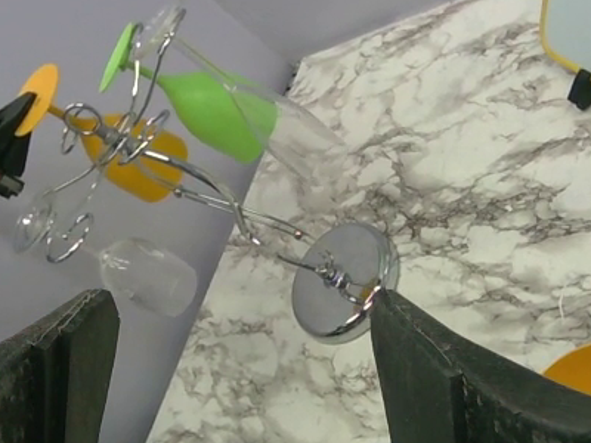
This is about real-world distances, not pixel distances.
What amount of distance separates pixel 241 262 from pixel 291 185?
0.447ft

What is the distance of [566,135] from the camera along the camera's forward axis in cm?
57.1

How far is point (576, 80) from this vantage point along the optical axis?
1.803 ft

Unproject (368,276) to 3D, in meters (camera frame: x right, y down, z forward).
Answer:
(0.080, 0.061, 0.646)

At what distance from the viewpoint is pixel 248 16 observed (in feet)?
3.226

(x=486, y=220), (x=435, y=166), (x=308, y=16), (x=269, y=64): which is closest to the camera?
(x=486, y=220)

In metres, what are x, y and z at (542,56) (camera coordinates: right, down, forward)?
(0.266, -0.178, 0.639)

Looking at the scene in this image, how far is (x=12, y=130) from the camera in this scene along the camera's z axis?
20.77 inches

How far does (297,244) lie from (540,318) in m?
0.356

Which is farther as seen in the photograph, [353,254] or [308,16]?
[308,16]

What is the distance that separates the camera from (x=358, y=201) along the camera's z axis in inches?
29.17

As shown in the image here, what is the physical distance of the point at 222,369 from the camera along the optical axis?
0.776m

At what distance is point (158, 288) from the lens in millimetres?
583

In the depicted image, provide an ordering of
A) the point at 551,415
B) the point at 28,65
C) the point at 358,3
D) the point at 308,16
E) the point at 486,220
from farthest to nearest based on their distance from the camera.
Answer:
the point at 308,16 > the point at 358,3 > the point at 28,65 > the point at 486,220 > the point at 551,415

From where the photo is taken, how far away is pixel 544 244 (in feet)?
1.753

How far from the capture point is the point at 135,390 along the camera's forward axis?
85.8 centimetres

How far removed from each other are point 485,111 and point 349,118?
0.737 feet

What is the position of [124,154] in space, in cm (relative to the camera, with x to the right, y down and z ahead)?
(-14.9, -5.9, 50.0)

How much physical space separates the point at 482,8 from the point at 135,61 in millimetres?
464

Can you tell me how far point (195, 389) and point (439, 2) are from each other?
2.087 ft

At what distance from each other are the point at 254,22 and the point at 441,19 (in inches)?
13.26

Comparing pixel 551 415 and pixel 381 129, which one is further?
pixel 381 129

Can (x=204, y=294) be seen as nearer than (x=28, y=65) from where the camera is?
No
